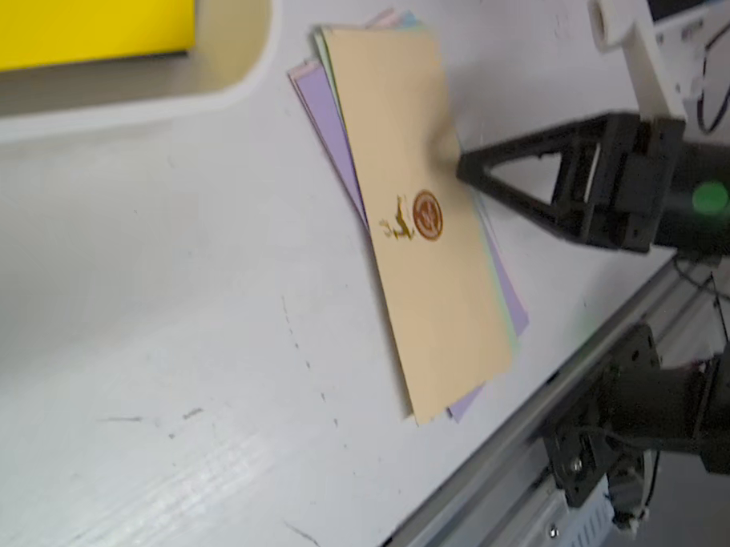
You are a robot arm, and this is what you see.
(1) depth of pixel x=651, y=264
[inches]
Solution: 24.3 inches
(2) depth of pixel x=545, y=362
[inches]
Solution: 17.7 inches
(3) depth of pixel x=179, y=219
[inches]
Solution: 9.4 inches
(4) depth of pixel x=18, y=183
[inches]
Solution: 7.6 inches
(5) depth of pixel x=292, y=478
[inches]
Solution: 10.5 inches
